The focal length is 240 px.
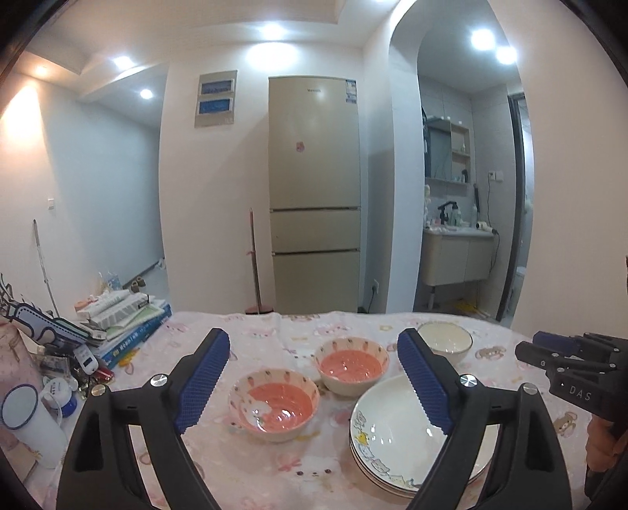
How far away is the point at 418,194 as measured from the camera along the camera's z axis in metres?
1.45

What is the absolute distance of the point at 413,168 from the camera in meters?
1.40

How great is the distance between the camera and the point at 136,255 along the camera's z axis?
110.12 inches

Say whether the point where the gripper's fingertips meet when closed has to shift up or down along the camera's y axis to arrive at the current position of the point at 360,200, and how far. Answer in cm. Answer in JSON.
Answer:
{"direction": "up", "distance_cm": 40.7}

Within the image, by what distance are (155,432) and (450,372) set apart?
0.10 meters

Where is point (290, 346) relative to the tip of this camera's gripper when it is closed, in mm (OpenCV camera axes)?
(-50, 138, 362)

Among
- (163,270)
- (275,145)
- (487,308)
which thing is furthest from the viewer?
(163,270)

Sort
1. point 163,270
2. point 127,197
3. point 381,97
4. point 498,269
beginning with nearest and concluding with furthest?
1. point 381,97
2. point 498,269
3. point 127,197
4. point 163,270

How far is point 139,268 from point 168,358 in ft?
11.13

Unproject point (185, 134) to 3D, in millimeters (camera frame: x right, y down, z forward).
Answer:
(-994, -1015, 1484)

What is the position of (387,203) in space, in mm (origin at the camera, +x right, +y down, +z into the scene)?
(499, -417, 1550)

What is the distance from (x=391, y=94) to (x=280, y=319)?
154.3cm

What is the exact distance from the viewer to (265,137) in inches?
62.89

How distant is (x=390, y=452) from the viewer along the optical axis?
0.23 metres

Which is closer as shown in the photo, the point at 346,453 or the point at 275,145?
the point at 346,453

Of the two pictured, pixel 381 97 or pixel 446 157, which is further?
pixel 446 157

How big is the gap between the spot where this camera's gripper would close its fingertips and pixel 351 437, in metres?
0.19

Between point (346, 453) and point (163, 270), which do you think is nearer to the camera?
point (346, 453)

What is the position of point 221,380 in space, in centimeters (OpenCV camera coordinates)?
(-16.3, 20.6, 37.3)

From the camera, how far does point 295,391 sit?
32.3 centimetres

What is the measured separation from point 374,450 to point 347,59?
2358mm

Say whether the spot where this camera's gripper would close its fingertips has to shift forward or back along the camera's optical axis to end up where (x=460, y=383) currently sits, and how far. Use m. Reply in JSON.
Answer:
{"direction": "back", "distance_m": 0.064}

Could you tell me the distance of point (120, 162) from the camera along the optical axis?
2.21 m

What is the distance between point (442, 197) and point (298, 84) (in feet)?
5.14

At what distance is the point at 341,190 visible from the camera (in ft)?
4.30

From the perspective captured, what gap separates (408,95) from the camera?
1245 millimetres

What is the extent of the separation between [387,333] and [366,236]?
1.49 meters
